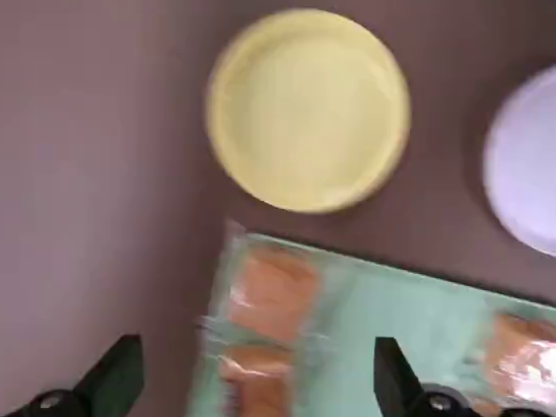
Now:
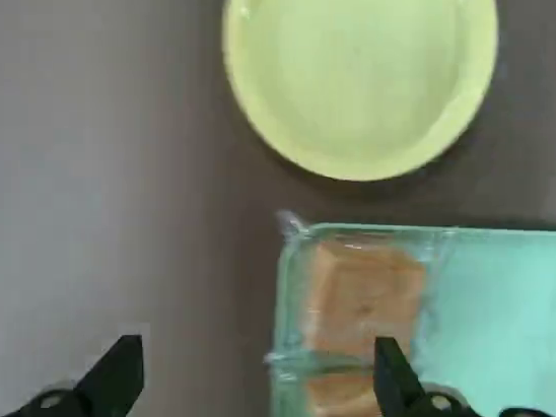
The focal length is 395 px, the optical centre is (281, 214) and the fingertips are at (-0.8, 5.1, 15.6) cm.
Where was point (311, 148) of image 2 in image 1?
[262, 181]
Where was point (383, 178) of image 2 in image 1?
[304, 211]
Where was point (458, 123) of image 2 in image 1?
[369, 182]
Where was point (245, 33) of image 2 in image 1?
[222, 105]
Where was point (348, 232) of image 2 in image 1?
[272, 244]
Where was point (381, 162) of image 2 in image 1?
[308, 200]
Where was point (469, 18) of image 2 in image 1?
[390, 108]
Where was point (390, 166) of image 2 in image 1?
[312, 204]
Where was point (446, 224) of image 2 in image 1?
[351, 254]
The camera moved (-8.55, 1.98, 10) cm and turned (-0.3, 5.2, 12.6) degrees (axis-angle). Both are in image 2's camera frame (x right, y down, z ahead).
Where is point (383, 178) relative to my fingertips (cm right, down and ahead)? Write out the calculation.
Same point in image 1: (304, 211)
Lens distortion: small
Corrected for the turn = (304, 211) rotated by (0.3, -5.2, -12.6) degrees = (267, 208)
Disparity in x = 267 - 383 = -116 px
Pixels from centre = 267 - 281 = -14 px
Depth = (focal length × move right - pixels from centre × move ahead) / disparity = (395 × (-8.55) - (-14) × 10) / (-116) = (-3377.25 - (-140)) / (-116) = -3237.25 / (-116) = 27.9 cm
Right of the camera = (x - centre x) × depth / focal length = (383 - 281) × 27.9 / 395 = 7.2 cm
Down from the camera = (y - centre y) × depth / focal length = (178 - 214) × 27.9 / 395 = -2.5 cm
From the fingertips = (right, down, depth) - fingertips = (7.2, -2.5, 27.9) - (-0.8, 5.1, 15.6) = (8.0, -7.6, 12.3) cm
Between the fingers? no
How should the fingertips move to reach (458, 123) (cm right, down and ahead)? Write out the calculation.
Same point in image 1: (369, 182)
Lens distortion: small
Corrected for the turn = (369, 182) rotated by (0.3, -5.2, -12.6) degrees = (323, 166)
Disparity in x = 323 - 458 = -135 px
Pixels from centre = 323 - 281 = 42 px
Depth = (focal length × move right - pixels from centre × move ahead) / disparity = (395 × (-8.55) - 42 × 10) / (-135) = (-3377.25 - 420) / (-135) = -3797.25 / (-135) = 28.1 cm
Right of the camera = (x - centre x) × depth / focal length = (458 - 281) × 28.1 / 395 = 12.6 cm
Down from the camera = (y - centre y) × depth / focal length = (123 - 214) × 28.1 / 395 = -6.5 cm
From the fingertips = (right, down, depth) - fingertips = (12.6, -6.5, 28.1) - (-0.8, 5.1, 15.6) = (13.4, -11.6, 12.5) cm
Between the fingers? no
